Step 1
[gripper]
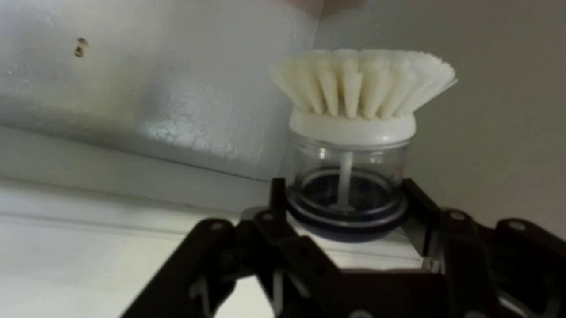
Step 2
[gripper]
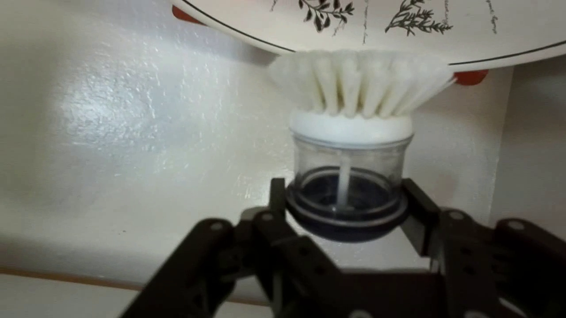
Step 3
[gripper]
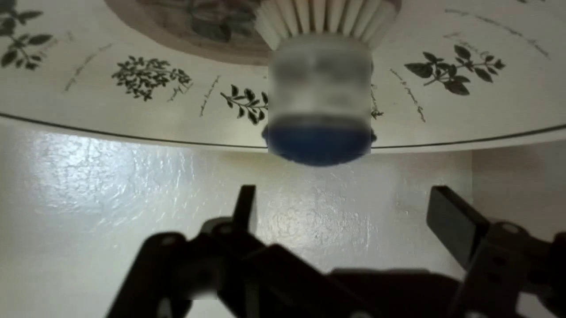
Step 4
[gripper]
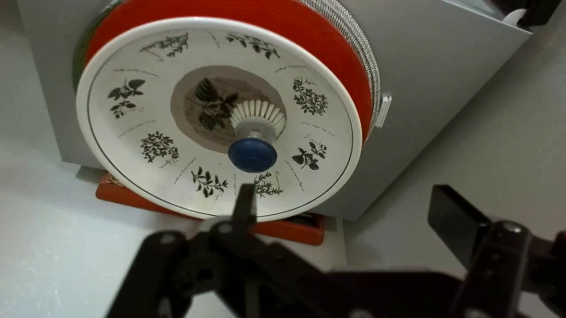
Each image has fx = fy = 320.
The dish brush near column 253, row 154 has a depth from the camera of 39cm.
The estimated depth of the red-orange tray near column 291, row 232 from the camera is 62cm.
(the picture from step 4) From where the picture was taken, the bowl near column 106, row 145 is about 41cm away.
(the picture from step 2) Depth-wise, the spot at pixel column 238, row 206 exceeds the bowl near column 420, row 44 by 13cm.
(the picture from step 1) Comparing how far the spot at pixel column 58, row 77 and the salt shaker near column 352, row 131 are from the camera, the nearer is the salt shaker near column 352, row 131.
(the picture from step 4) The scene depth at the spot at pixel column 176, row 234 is 11cm.
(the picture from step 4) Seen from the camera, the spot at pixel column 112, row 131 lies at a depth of 41cm.
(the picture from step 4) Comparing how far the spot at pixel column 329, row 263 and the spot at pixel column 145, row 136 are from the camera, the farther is the spot at pixel column 329, row 263.
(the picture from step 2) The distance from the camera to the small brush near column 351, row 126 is 14cm.
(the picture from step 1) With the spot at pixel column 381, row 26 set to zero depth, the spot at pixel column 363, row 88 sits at -30cm.
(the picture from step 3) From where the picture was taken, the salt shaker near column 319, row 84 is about 14cm away.
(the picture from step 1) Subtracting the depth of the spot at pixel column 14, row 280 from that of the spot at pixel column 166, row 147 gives 32cm.
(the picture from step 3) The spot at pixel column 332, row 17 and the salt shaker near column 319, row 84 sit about 3cm from each other.
